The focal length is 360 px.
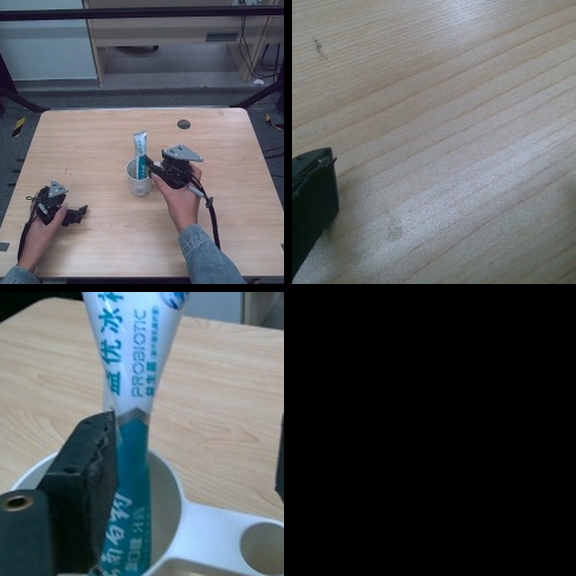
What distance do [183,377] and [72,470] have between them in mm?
302

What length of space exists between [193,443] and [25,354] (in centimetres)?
26.5

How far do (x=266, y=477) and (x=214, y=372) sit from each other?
0.467 ft

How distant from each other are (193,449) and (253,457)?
48 millimetres

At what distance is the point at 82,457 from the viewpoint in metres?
0.079

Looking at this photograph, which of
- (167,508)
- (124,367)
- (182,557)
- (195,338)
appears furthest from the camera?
(195,338)

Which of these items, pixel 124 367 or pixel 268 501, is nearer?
pixel 124 367

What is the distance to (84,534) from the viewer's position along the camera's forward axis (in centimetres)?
7.6

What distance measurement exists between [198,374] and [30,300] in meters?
1.387

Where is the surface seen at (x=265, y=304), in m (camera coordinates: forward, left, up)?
(1.580, -0.573, 0.603)

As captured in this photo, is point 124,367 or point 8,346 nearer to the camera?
point 124,367

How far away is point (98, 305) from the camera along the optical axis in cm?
9.6

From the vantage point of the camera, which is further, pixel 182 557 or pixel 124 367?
pixel 182 557

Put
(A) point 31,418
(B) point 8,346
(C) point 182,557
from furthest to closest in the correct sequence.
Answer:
(B) point 8,346 → (A) point 31,418 → (C) point 182,557

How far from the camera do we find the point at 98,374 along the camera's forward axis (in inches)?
15.46

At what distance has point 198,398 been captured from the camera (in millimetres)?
335

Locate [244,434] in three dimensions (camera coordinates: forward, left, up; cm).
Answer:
(29.1, -8.5, -0.1)

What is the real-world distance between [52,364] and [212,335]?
193 millimetres

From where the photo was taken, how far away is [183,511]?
132 millimetres

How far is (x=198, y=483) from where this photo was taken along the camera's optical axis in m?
0.263

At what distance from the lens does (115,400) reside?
10.3 centimetres

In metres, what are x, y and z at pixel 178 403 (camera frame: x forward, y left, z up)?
(0.334, -0.035, 0.029)

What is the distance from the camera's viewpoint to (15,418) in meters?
0.353
